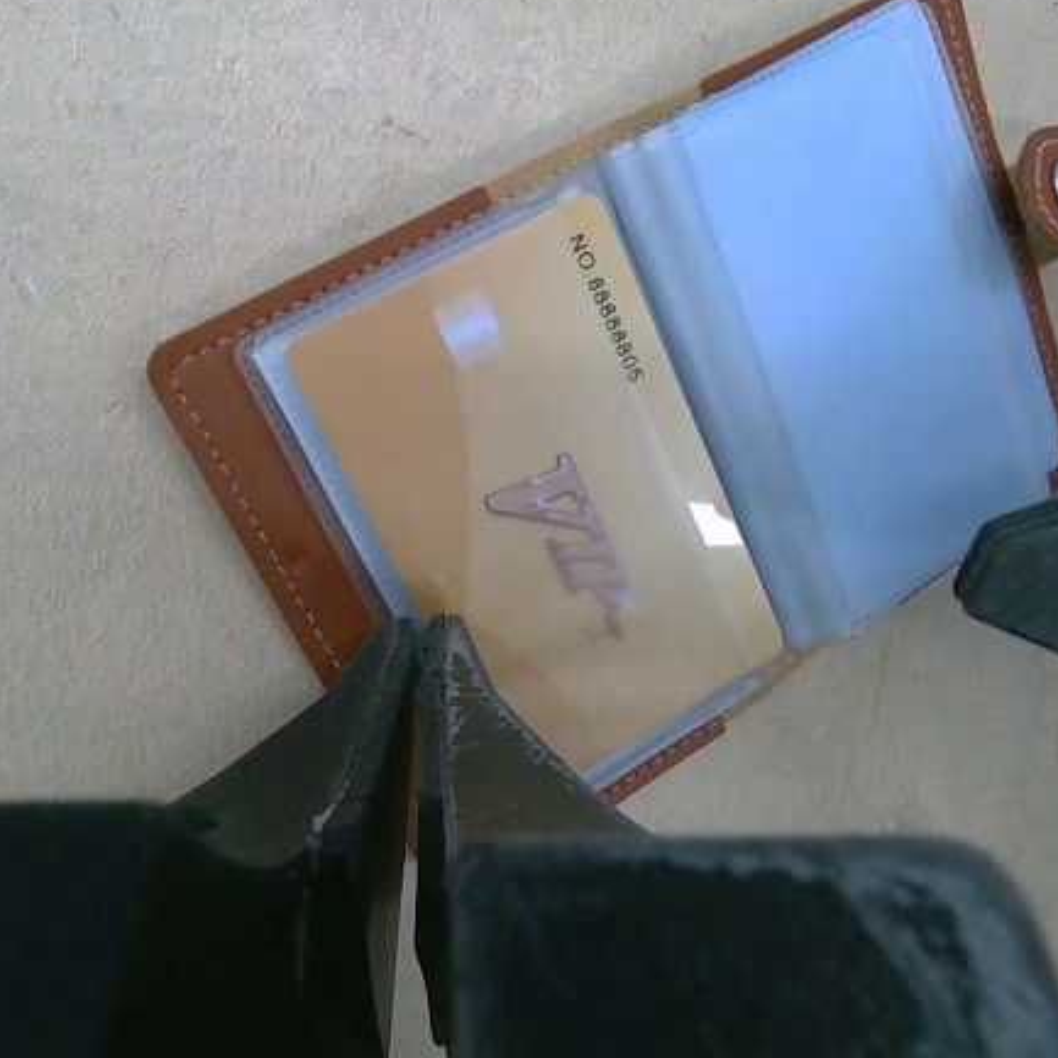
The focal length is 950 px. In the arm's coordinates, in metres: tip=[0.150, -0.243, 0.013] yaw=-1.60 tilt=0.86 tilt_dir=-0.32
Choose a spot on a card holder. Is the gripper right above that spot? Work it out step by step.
Card holder: pixel (809, 213)
Where the gripper would land: (404, 629)
Gap right in the image ≈ 0.066 m
Gap up in the image ≈ 0.070 m
Image right, in the arm's axes = (cos(yaw), sin(yaw)) = (cos(-1.60), sin(-1.60)) = (-0.029, -1.000)
Image up, in the arm's axes = (-sin(yaw), cos(yaw)) = (1.000, -0.029)
Move = gap right * image right + gap up * image up = 0.066 * (-0.029, -1.000) + 0.070 * (1.000, -0.029) = (0.068, -0.068) m
Target = tip + move = (0.150, -0.243) + (0.068, -0.068) = (0.218, -0.311) m
Length of the move = sqrt(0.068^2 + (-0.068)^2) = 0.096 m
Lined up (within 0.02 m)? 0.096 >= 0.02, so no
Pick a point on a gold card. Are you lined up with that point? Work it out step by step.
Gold card: pixel (499, 409)
Where the gripper would land: (404, 629)
Gap right in the image ≈ 0.012 m
Gap up in the image ≈ 0.036 m
Image right, in the arm's axes = (cos(yaw), sin(yaw)) = (cos(-1.60), sin(-1.60)) = (-0.029, -1.000)
Image up, in the arm's axes = (-sin(yaw), cos(yaw)) = (1.000, -0.029)
Move = gap right * image right + gap up * image up = 0.012 * (-0.029, -1.000) + 0.036 * (1.000, -0.029) = (0.036, -0.013) m
Target = tip + move = (0.150, -0.243) + (0.036, -0.013) = (0.186, -0.256) m
Length of the move = sqrt(0.036^2 + (-0.013)^2) = 0.038 m
Lined up (within 0.02 m)? 0.038 >= 0.02, so no
